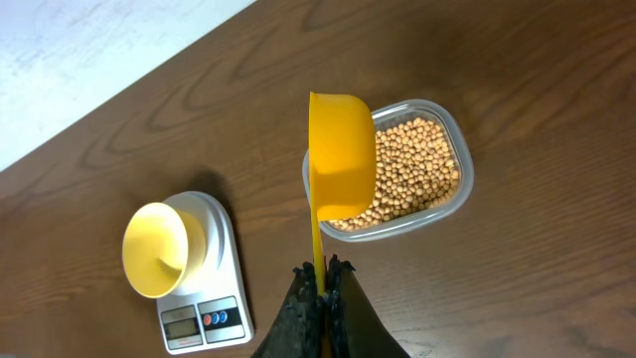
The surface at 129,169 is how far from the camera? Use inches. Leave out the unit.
22.9
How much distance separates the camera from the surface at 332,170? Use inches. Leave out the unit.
4.3
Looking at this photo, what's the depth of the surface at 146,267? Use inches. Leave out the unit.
17.4
